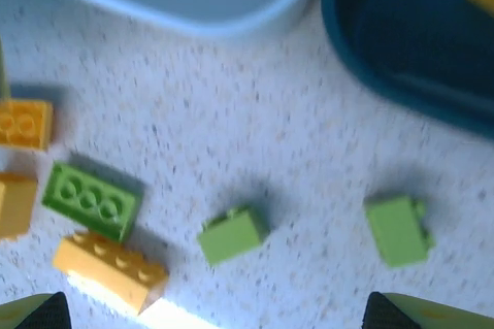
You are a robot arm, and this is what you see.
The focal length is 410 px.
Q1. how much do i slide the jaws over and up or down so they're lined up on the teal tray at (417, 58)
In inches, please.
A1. right: 4.3 / up: 1.1

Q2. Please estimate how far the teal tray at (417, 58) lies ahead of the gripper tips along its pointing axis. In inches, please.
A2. 5.9

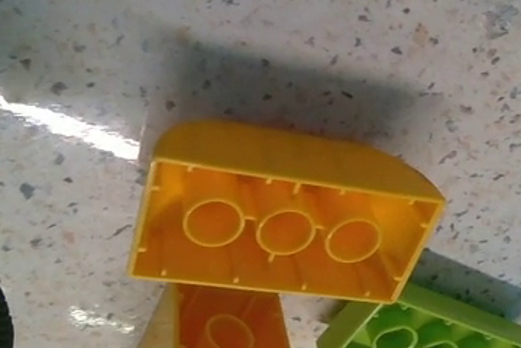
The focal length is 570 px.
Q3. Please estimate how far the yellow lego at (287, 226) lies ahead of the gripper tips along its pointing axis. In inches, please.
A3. 1.2

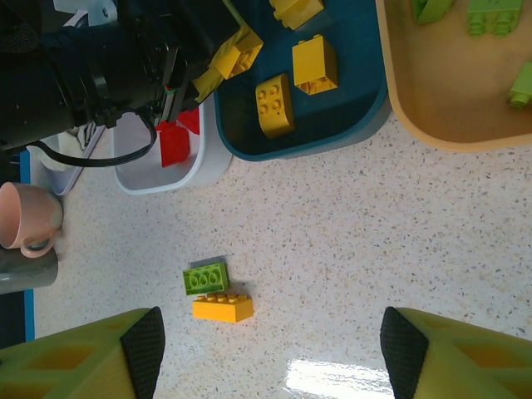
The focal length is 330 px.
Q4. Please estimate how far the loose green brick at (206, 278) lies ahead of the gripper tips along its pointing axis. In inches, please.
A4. 9.4

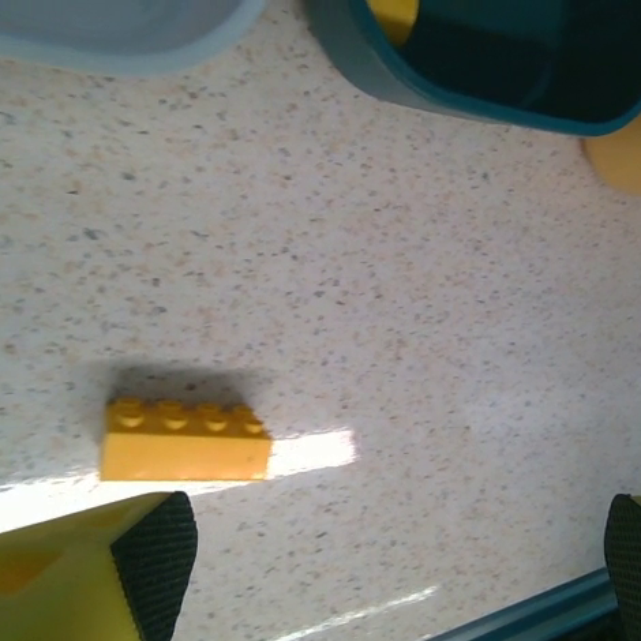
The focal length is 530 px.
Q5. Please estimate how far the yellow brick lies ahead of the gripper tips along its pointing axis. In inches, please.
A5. 3.7

